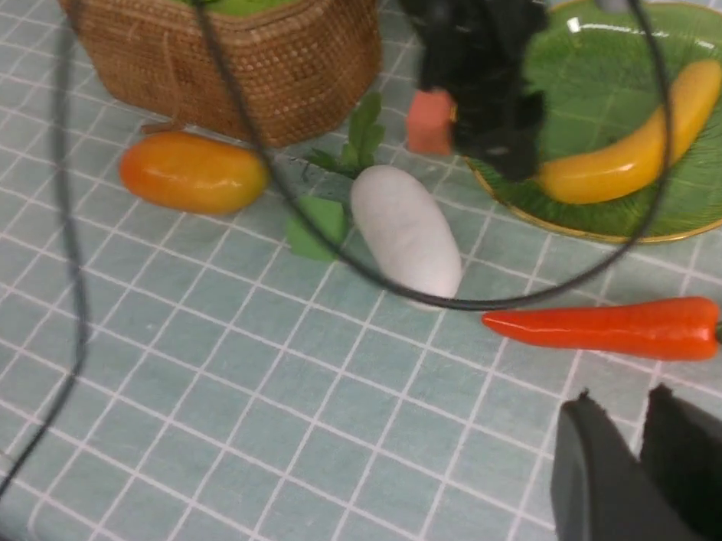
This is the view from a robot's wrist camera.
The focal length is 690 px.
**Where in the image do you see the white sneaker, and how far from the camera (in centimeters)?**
white sneaker not visible

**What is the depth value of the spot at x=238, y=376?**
~49.6 cm

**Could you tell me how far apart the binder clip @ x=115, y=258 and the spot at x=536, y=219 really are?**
not in the image

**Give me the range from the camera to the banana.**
~48.3 cm

